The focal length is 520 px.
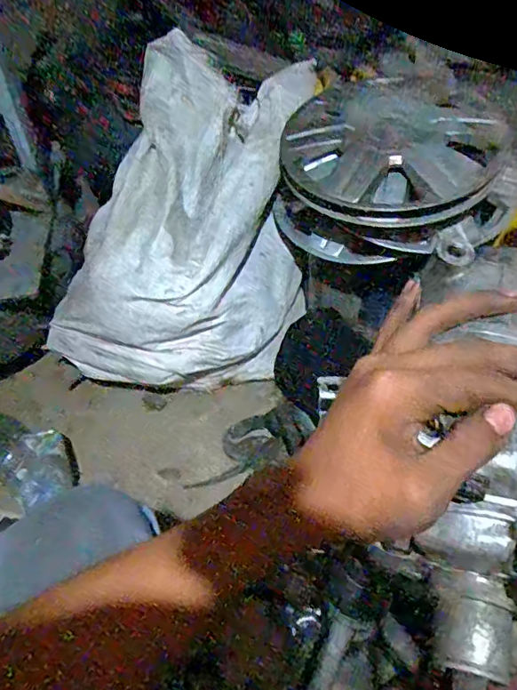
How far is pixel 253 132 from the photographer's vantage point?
0.910m

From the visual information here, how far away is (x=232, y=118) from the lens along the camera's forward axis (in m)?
0.927

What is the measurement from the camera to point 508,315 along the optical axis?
0.921 ft

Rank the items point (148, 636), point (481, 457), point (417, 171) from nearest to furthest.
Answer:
1. point (481, 457)
2. point (148, 636)
3. point (417, 171)

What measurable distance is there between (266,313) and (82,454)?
1.415 ft

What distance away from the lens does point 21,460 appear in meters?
0.889

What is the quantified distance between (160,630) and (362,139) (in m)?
0.713

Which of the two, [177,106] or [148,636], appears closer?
[148,636]

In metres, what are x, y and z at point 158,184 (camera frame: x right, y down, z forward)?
(-0.164, -0.262, 0.851)

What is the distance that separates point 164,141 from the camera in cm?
86.3

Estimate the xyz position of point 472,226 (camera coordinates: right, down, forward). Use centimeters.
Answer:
(33.1, -18.4, 80.5)

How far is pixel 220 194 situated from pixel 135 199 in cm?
14.1

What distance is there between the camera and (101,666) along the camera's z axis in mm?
490

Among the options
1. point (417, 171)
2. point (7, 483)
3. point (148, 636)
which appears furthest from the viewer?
point (7, 483)

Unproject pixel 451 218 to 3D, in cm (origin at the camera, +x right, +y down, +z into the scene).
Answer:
(29.7, -19.5, 79.9)

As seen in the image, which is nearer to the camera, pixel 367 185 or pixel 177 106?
pixel 367 185

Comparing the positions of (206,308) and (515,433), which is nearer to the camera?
(515,433)

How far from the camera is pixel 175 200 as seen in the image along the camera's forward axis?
0.852 m

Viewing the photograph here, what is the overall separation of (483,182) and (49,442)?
2.678 feet

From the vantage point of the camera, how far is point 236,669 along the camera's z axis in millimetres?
589

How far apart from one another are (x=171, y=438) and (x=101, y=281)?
0.364m

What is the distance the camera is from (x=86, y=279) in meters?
0.820

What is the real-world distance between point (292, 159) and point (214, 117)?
6.07 inches
